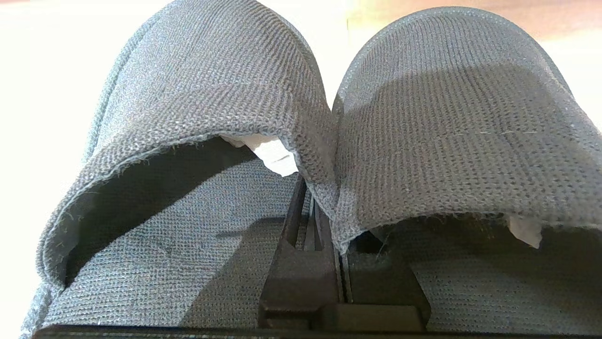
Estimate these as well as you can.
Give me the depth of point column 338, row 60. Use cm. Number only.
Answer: 57.8
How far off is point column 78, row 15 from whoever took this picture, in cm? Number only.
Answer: 59.0
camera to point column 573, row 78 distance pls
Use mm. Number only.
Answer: 566
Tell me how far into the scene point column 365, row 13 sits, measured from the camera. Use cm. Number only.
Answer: 57.0
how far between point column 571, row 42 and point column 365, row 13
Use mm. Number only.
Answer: 385
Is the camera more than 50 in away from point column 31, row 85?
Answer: nope
